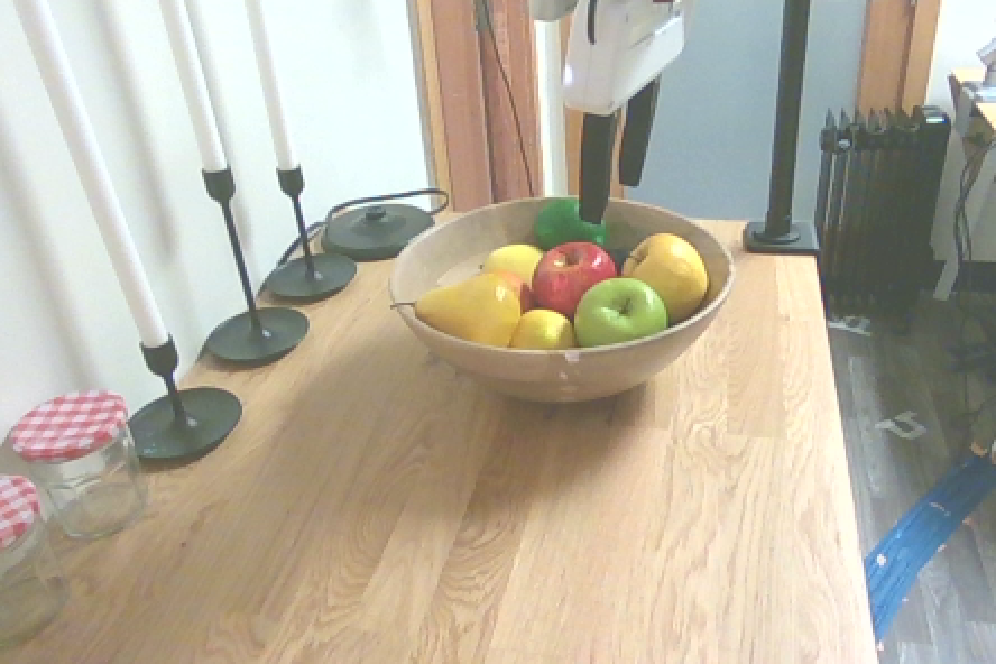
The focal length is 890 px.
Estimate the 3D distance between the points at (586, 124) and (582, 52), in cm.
7.1
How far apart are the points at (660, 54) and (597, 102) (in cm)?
11.8
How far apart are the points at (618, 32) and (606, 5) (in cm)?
1.8
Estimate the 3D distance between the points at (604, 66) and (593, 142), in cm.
7.9
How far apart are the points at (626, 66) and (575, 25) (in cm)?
4.8
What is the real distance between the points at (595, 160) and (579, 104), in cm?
6.7
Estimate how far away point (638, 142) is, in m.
0.732
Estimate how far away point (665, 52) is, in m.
0.682
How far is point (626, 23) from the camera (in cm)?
56.9
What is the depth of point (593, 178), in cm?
65.9
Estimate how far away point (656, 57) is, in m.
0.660
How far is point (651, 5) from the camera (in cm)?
61.4
